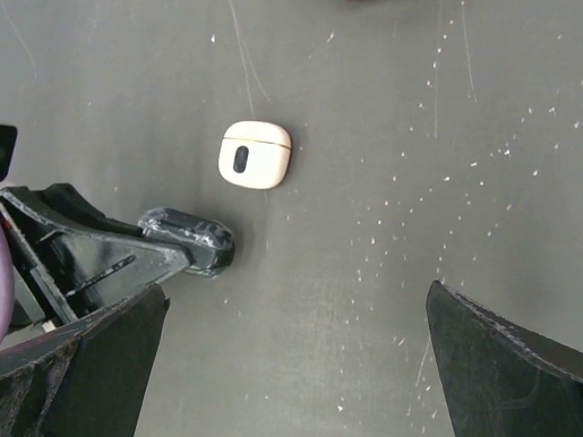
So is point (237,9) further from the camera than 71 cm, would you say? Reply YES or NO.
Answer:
NO
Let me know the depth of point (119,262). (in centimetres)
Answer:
28.7 cm
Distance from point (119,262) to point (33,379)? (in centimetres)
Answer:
22.1 cm
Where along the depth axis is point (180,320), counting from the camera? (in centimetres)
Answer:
34.5 cm
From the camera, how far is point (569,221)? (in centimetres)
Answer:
20.8 cm
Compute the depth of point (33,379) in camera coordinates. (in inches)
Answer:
3.0 in
